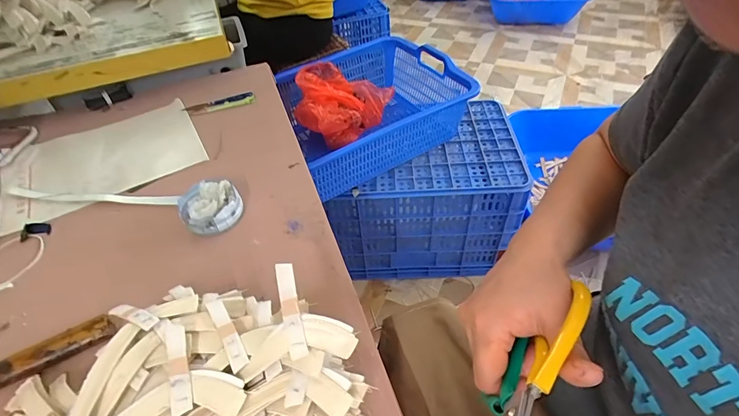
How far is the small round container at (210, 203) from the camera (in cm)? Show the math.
Opposite edges: (176, 205), (244, 205)
Actual size ≈ 8.3 cm
Size in the image = 244 - 176 = 68 px
Focal length ≈ 390 px
Depth = focal length * actual size / size in the image = 390 * 8.3 / 68 = 47.6 cm
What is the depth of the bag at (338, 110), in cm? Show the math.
Opposite edges: (294, 79), (382, 115)
Actual size ≈ 25.2 cm
Size in the image = sqrt((382 - 294)^2 + (115 - 79)^2) = 95 px
Depth = focal length * actual size / size in the image = 390 * 25.2 / 95 = 103.5 cm
